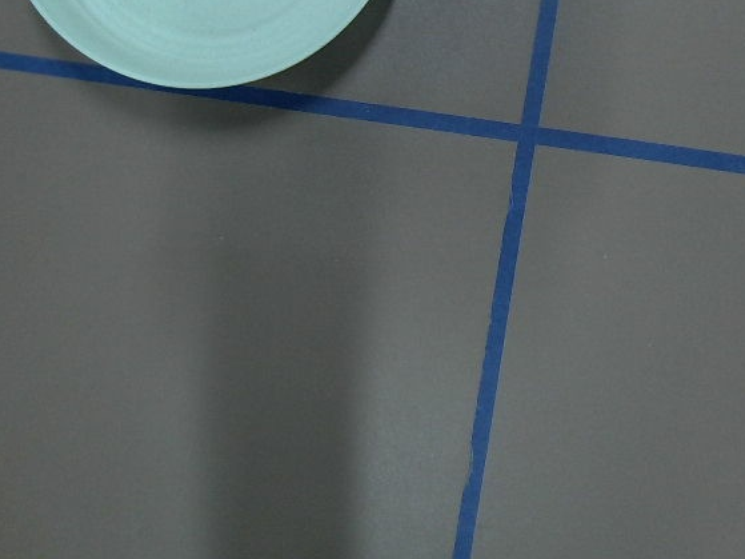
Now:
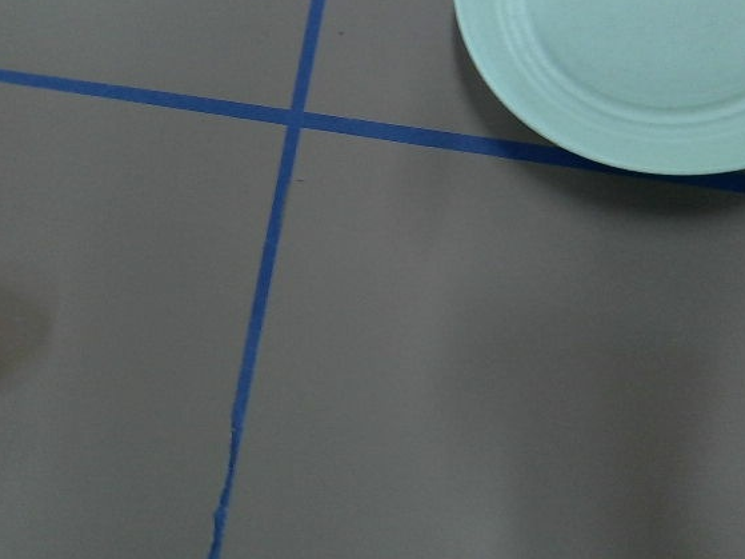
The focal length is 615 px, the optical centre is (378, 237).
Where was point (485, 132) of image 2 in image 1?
[59, 55]
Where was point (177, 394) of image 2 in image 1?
out of view
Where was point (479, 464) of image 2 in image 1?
[72, 372]
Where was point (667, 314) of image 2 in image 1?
[225, 217]
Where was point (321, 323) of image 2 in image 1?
out of view
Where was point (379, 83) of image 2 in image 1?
out of view
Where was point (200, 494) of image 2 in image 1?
out of view
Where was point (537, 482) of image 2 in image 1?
[125, 380]
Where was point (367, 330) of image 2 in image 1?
out of view
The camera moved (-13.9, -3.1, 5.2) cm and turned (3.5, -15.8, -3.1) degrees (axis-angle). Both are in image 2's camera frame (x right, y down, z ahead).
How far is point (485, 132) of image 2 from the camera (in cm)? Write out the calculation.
Match in image 1: (59, 55)
Lens distortion: small
Corrected for the turn = (59, 55) rotated by (-3.5, 15.8, 3.1) degrees = (263, 99)
Disparity in x = 263 - 485 = -222 px
Pixels from centre = 263 - 378 = -115 px
Depth = (focal length * move right - pixels from centre * move ahead) / disparity = (615 * (-13.9) - (-115) * 5.2) / (-222) = (-8548.5 - (-598)) / (-222) = -7950.5 / (-222) = 35.8 cm
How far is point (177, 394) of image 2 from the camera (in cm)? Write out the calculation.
Match in image 1: out of view, so can't triangulate
Depth ~ 41.4 cm
